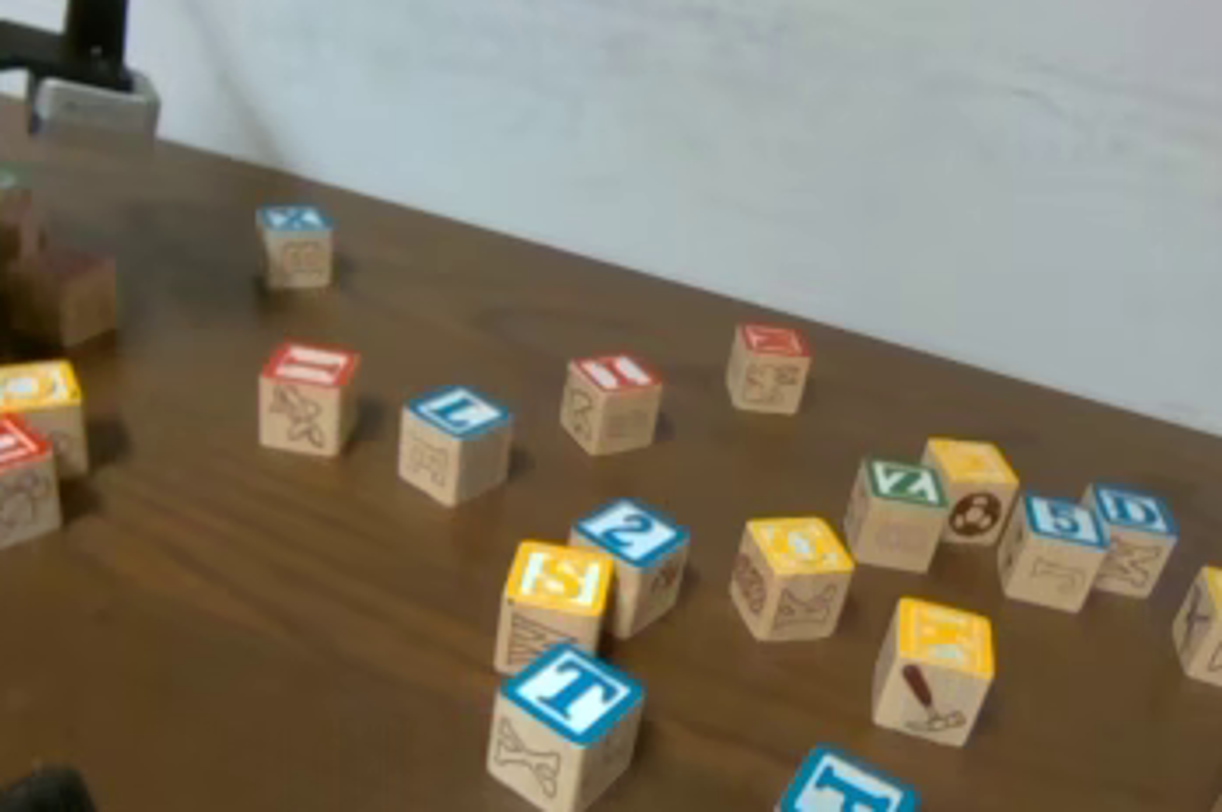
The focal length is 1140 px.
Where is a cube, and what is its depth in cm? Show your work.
Position in the image: (625, 530)
Edges: (615, 503), (661, 613)
Apparent size = sqrt((661 - 615)^2 + (613 - 503)^2) = 119 px
Real size ≈ 4.0 cm
Distance = focal length * real size / apparent size = 1140 * 4.0 / 119 = 38.3 cm
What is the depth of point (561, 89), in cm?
61.1
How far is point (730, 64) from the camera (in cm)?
58.1
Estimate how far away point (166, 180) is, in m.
0.635
